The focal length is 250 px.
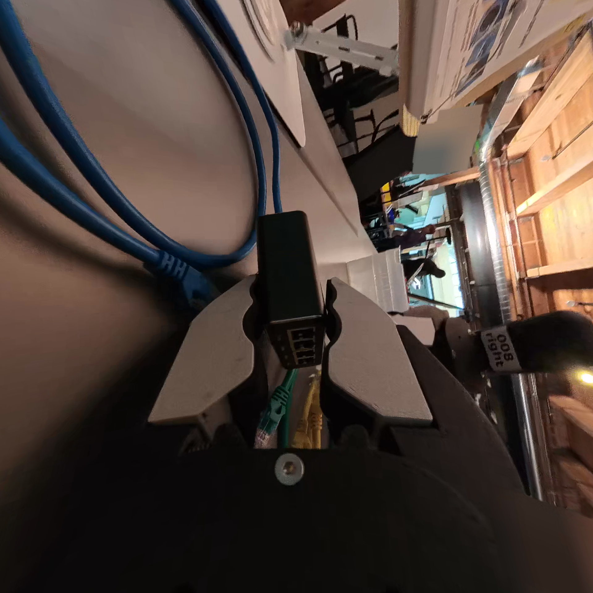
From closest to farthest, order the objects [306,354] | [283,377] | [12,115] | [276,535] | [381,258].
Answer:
[276,535], [12,115], [306,354], [283,377], [381,258]

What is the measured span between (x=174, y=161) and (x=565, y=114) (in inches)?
245.99

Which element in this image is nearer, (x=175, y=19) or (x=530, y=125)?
(x=175, y=19)

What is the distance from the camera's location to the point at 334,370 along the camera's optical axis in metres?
0.075

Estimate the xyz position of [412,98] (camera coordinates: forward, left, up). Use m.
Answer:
(0.241, -0.112, 0.193)

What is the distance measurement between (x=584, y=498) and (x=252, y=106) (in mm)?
6769

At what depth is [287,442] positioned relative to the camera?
0.174 metres

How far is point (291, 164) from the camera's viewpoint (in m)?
0.275

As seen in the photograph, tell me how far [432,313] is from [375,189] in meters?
1.144

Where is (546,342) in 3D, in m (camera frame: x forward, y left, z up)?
(0.196, -0.197, -0.036)

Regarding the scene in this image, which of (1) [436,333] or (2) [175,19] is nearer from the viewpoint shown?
(2) [175,19]

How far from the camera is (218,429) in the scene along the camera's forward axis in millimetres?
60

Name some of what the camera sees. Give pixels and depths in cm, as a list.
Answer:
- switch [288, 256]: 11.9 cm

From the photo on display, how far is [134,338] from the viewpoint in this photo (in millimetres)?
91

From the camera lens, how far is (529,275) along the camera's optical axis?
4.719 m

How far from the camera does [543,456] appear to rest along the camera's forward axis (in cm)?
463.6

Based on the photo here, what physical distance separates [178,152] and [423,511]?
15.7 cm

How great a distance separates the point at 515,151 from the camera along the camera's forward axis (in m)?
4.955
